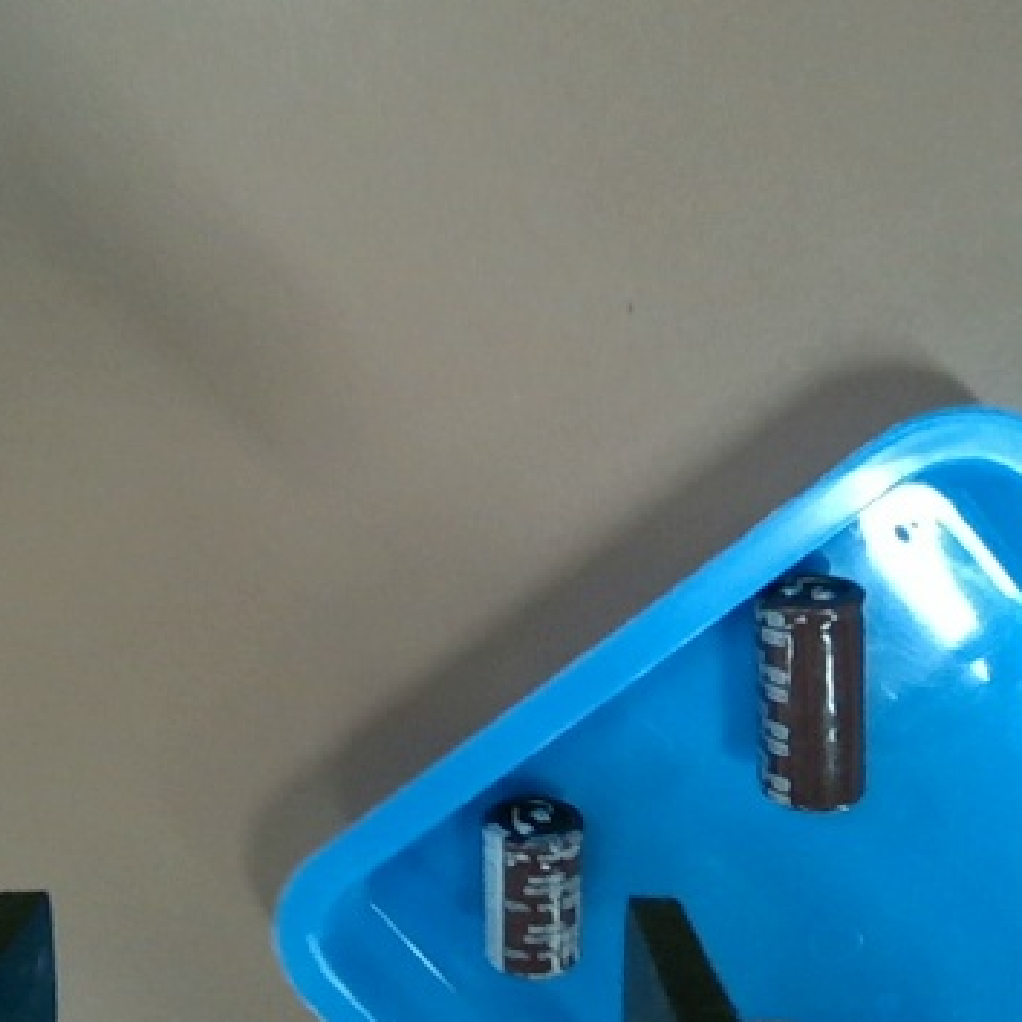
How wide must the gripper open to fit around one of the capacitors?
~2.8 cm
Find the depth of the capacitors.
~30.4 cm
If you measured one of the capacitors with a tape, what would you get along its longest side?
~6.5 cm
